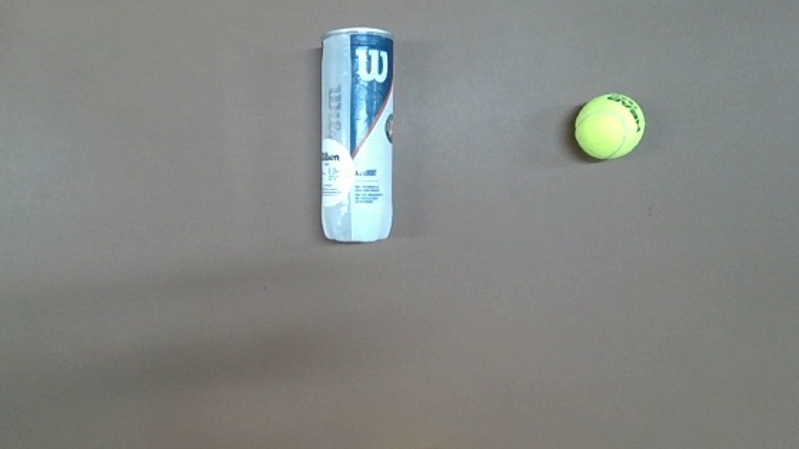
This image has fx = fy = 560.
- Is the breadth of the can at 359,52 smaller than 10 cm?
- yes
- Could you estimate how far the can at 359,52 is from the camera, in cm?
- 53.9 cm.
- The can at 359,52 length, in cm?
- 21.0 cm, roughly.
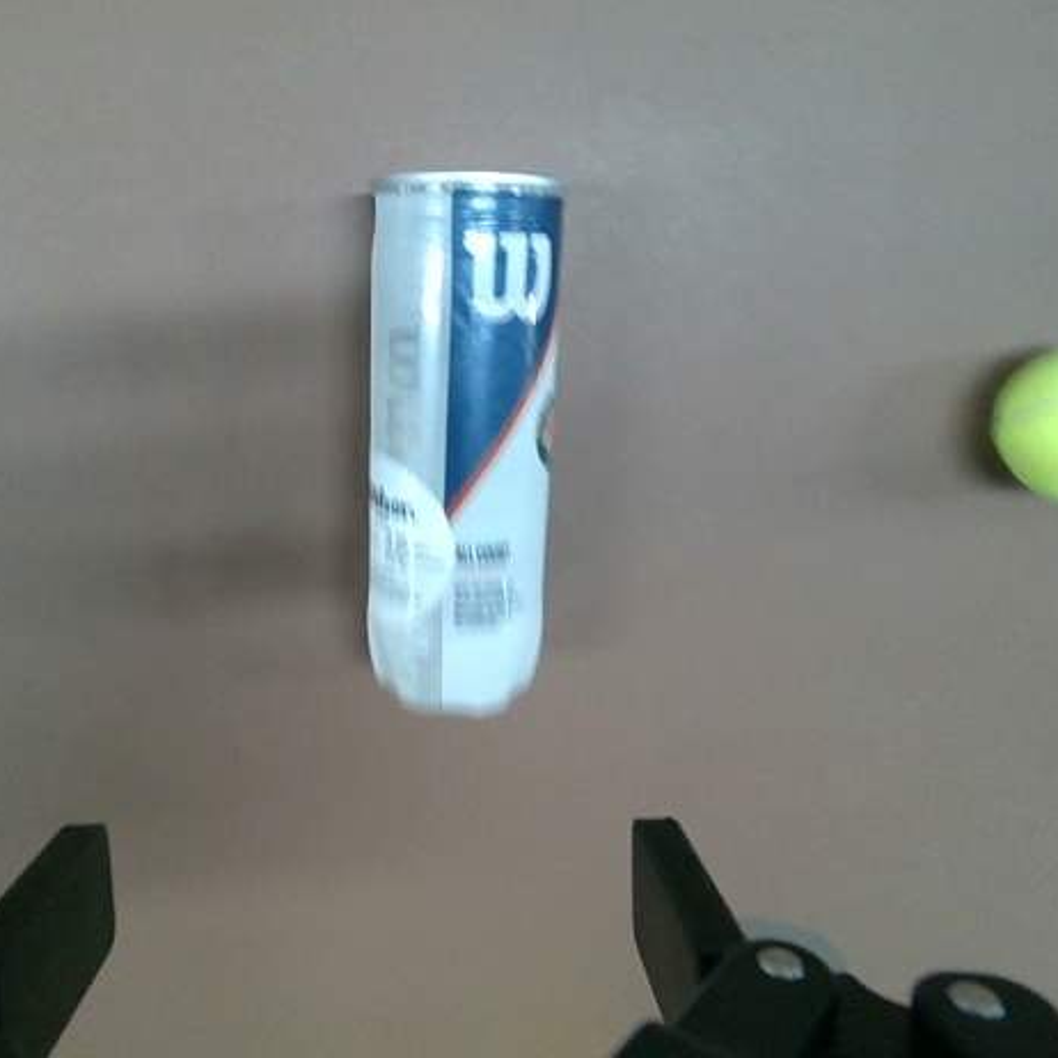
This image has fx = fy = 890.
- Could you estimate how far the can at 463,262 is from the camera, in cm?
- 31.1 cm.
